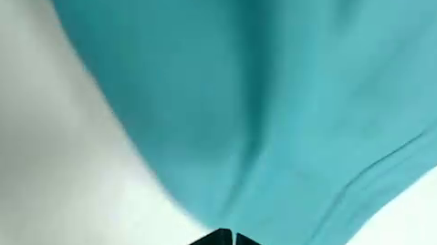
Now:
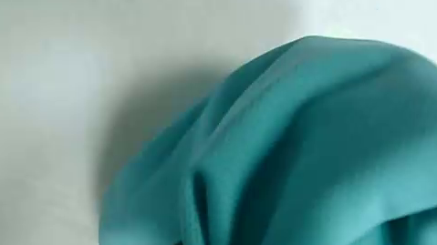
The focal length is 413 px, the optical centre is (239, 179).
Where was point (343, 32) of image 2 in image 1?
out of view
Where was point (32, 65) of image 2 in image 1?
out of view
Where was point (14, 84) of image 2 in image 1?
out of view
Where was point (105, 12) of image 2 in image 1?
out of view
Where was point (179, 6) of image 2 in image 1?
out of view
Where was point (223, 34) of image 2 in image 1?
out of view
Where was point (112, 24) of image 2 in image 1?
out of view
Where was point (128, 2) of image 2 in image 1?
out of view
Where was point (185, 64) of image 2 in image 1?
out of view
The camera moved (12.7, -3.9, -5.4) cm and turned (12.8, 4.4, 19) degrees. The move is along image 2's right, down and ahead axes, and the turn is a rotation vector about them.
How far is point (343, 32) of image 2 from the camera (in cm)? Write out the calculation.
In image 1: out of view, so can't triangulate
Depth ≈ 23.0 cm
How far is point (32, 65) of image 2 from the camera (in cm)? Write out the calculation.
In image 1: out of view, so can't triangulate
Depth ≈ 21.0 cm
